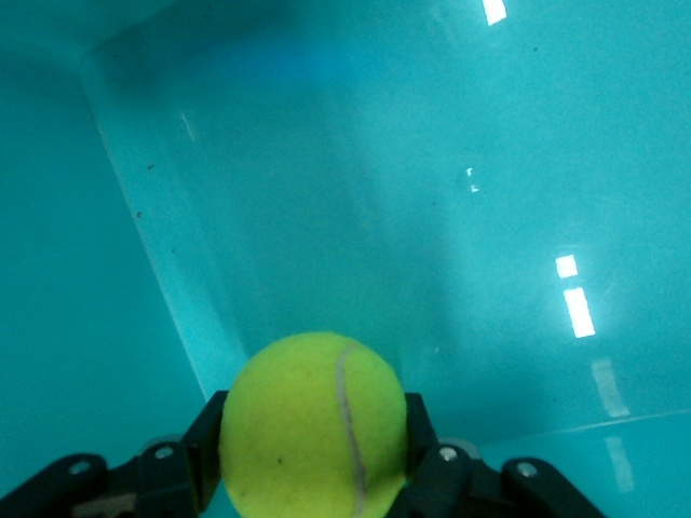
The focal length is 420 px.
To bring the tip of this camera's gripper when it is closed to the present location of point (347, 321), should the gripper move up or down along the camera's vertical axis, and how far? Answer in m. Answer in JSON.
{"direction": "up", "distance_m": 0.033}

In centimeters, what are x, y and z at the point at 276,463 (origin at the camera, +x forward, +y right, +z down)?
(11.6, -2.0, 5.7)

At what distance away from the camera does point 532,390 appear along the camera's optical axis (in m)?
0.170

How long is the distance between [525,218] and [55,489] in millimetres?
164

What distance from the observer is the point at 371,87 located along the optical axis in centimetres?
16.1

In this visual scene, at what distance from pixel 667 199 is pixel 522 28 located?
79 millimetres

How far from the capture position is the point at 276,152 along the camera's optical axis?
0.574 ft

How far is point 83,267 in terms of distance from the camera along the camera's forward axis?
0.550 ft

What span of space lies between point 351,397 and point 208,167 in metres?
0.119

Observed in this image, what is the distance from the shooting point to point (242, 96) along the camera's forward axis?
173 millimetres

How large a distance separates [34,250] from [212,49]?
104 millimetres

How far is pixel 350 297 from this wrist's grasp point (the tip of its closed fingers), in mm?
49

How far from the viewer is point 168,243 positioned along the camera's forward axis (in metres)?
0.196

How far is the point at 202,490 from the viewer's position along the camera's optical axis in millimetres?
125

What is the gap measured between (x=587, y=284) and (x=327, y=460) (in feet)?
0.378

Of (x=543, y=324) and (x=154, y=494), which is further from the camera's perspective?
(x=543, y=324)

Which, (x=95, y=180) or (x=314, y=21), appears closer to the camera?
(x=314, y=21)

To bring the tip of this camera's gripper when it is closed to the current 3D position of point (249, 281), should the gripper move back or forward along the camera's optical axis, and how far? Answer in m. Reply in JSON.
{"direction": "forward", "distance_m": 0.026}

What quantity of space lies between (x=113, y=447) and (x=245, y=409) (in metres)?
0.074

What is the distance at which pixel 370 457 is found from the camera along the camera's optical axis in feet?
0.389

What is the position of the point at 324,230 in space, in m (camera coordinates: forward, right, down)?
(0.177, -0.010, -0.013)

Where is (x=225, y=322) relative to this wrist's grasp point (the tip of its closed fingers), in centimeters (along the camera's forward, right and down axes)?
(3.4, -4.7, -3.1)

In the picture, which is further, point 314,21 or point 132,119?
point 132,119

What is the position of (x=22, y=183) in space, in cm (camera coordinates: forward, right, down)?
(15.4, -12.1, -2.9)

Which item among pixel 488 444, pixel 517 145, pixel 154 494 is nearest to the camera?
pixel 154 494

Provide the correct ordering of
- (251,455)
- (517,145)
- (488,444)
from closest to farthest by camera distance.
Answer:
1. (251,455)
2. (517,145)
3. (488,444)

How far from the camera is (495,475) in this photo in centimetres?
11.0
